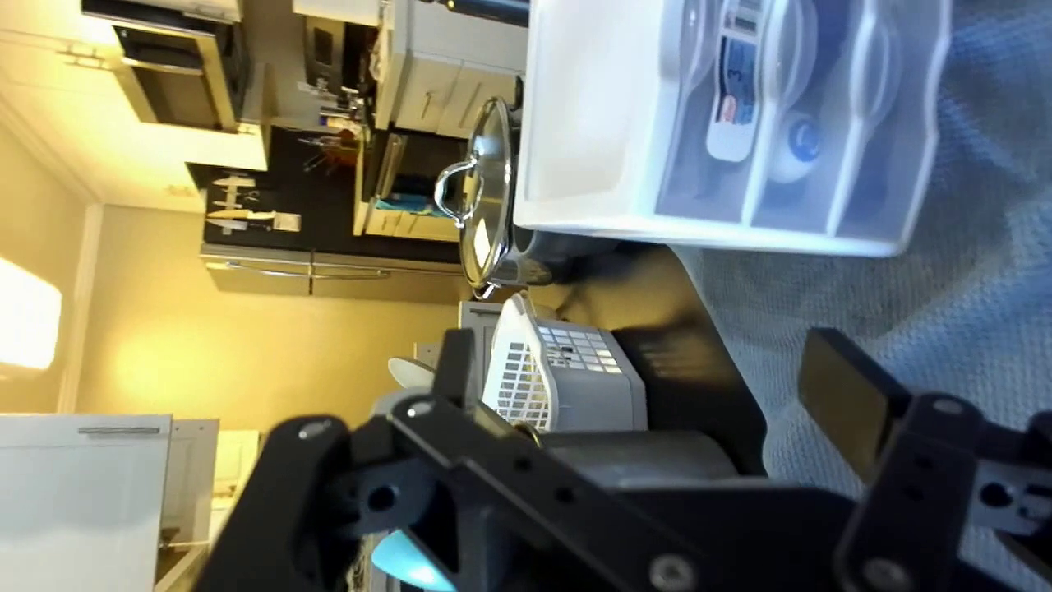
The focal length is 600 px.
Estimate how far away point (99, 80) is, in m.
2.260
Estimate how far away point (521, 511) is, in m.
0.082
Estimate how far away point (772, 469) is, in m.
0.363
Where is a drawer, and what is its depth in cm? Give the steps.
Location: (432, 72)
Edges: (402, 87), (448, 99)
Size in the image = √((448 - 402)² + (99 - 87)²) = 48 px
Physical size ≈ 15.0 cm
Depth = focal length × physical size / size in the image = 600 × 15.0 / 48 = 187.5 cm
